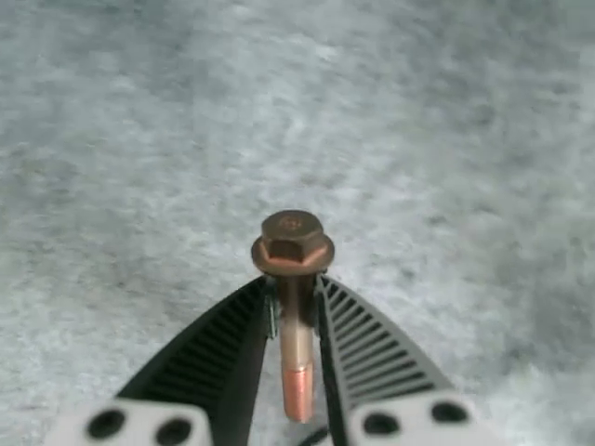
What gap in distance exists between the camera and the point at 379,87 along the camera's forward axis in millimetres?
182

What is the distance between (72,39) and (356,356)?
0.587 feet

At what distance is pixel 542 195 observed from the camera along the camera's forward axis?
199mm

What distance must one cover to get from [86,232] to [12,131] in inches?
2.32

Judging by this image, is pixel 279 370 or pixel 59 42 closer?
pixel 59 42

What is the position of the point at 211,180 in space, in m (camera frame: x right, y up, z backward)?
(-0.042, 0.021, -0.205)

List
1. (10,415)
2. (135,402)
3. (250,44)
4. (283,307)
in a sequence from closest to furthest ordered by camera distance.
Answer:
(135,402) < (283,307) < (250,44) < (10,415)

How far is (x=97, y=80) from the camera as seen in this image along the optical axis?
0.19 meters

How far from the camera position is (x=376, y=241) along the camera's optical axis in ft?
0.70

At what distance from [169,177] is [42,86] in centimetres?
6.8

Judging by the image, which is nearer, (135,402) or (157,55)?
(135,402)

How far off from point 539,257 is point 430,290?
0.181 ft

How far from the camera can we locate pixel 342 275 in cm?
22.3

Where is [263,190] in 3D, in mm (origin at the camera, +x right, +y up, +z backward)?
(-17, 16, -205)

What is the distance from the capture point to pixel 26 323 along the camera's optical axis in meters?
0.25

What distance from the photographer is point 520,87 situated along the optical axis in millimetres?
179

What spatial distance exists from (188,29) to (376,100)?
0.09 meters

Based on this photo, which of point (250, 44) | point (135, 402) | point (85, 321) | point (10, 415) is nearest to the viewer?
point (135, 402)

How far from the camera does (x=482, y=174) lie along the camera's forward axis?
19.6cm

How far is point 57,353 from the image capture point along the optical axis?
258 mm

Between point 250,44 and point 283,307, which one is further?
point 250,44

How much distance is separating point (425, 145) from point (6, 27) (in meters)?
0.19

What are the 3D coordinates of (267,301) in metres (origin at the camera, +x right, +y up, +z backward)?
(-0.008, -0.021, -0.114)
